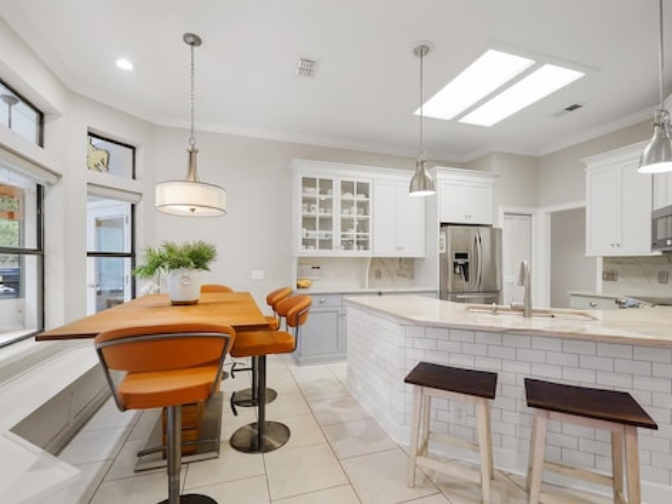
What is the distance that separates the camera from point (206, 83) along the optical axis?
3.27 metres

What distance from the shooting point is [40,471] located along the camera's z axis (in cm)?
148

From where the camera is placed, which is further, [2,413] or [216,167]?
[216,167]

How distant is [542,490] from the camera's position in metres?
1.84

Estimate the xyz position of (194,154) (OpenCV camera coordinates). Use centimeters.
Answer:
(-123, -85, 287)

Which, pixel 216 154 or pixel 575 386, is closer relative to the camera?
pixel 575 386

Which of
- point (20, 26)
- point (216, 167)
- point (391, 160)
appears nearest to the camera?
point (20, 26)

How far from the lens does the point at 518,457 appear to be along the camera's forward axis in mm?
1952

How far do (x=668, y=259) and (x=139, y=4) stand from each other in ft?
17.1

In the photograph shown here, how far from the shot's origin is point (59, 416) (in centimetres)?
224

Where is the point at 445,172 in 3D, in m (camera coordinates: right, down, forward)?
(1.59, -1.15, 4.67)

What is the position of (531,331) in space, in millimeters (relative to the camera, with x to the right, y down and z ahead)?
(1043, 425, 1719)

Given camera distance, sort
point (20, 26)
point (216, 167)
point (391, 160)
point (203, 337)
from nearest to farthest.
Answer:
point (203, 337) → point (20, 26) → point (216, 167) → point (391, 160)

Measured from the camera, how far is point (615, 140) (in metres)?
4.04

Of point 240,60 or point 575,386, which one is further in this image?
point 240,60

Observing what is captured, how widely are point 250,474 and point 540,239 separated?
5056mm

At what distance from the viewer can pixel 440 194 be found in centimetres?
467

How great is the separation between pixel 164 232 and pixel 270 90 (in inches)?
84.3

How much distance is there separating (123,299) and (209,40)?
2.97 meters

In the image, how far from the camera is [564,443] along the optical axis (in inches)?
72.6

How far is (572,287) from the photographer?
555 cm

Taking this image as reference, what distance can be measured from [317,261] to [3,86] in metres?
3.46

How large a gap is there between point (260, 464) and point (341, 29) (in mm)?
3123
